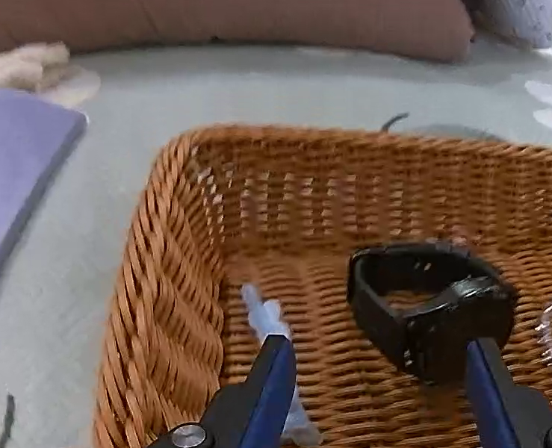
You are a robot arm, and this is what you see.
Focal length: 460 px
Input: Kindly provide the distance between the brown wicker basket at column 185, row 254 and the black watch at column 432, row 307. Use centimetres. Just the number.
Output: 10.0
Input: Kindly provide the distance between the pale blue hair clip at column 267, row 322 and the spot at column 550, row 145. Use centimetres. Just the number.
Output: 33.3
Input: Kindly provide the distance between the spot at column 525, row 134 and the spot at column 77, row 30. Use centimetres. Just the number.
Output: 45.5
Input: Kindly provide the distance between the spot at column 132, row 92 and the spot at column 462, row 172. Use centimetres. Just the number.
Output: 28.8
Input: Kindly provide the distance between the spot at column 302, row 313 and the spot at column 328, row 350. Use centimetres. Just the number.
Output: 2.3
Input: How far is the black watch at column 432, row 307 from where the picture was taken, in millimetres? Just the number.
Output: 151
